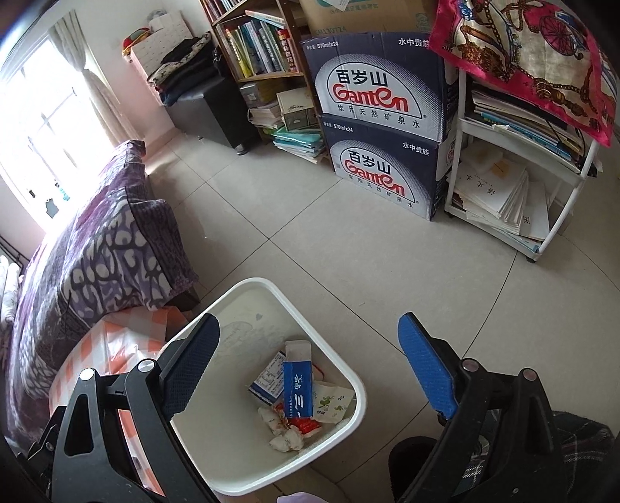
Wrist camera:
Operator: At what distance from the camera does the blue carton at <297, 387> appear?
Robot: roughly 35.8 cm
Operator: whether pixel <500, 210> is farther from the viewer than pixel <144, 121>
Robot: no
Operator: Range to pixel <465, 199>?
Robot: roughly 48.9 cm
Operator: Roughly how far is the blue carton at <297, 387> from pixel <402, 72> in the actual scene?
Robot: roughly 60.6 cm
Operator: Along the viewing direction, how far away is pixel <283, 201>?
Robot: roughly 78.4 cm
